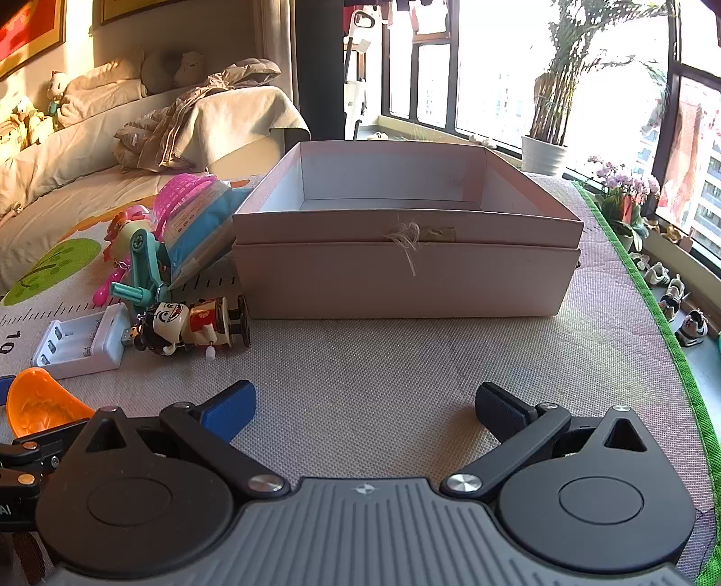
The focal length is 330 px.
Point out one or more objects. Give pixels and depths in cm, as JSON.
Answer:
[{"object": "doll keychain", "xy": [189, 326], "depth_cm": 15.8}, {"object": "open white box", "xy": [405, 280], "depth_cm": 17.6}]

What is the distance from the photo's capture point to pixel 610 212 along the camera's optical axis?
49.64 inches

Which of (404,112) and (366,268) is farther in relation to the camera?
(404,112)

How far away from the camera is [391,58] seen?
10.423 feet

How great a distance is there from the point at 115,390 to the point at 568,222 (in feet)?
0.85

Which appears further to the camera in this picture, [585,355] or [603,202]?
[603,202]

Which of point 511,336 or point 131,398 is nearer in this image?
point 131,398

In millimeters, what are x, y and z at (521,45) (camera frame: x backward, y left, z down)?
(-1751, -1179, -1945)

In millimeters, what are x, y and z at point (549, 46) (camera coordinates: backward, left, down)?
(-1324, -1109, -1543)

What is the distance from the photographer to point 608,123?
1.38 metres

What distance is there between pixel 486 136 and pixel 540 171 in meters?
1.03

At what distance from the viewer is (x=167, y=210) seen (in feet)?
0.72

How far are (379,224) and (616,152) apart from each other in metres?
2.12

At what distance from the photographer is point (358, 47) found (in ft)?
5.19

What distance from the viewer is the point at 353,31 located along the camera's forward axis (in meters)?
1.50

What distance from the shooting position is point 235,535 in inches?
1.59

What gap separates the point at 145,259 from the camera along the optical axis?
0.19 meters

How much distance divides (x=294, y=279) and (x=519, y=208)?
0.17m
